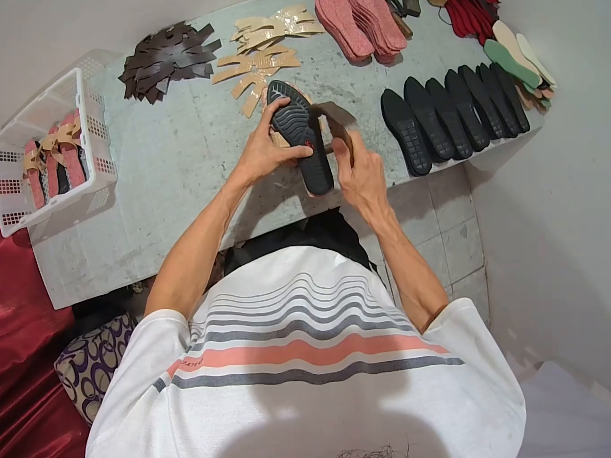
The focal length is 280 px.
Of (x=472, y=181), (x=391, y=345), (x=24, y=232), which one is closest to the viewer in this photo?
(x=391, y=345)

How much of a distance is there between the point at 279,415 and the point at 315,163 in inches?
17.07

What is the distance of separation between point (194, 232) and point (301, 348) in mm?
250

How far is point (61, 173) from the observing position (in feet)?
1.915

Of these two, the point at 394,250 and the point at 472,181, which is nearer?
the point at 394,250

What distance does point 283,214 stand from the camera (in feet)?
2.192

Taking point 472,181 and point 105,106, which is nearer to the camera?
point 105,106

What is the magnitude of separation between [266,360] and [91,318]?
137.8cm

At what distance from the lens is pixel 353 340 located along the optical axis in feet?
0.757

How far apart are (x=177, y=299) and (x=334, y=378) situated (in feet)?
0.846

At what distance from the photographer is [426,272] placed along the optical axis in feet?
1.358

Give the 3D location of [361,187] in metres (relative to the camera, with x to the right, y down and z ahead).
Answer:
(0.085, -0.063, 0.413)

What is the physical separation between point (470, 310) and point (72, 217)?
985 mm

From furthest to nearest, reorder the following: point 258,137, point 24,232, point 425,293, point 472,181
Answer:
point 472,181 > point 24,232 > point 258,137 > point 425,293

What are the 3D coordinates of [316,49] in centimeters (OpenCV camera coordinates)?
(4.5, -49.1, 64.5)

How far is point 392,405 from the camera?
16.4 centimetres

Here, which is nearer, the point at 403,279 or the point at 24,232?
the point at 403,279

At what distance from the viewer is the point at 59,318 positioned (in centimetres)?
67.6

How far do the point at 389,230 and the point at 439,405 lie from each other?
0.956ft

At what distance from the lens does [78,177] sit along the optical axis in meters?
0.588

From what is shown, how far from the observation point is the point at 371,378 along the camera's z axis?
0.611 ft

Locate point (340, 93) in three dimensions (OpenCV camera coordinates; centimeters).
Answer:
(9.9, -35.3, 66.3)

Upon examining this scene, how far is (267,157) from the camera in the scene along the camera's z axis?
1.488 feet
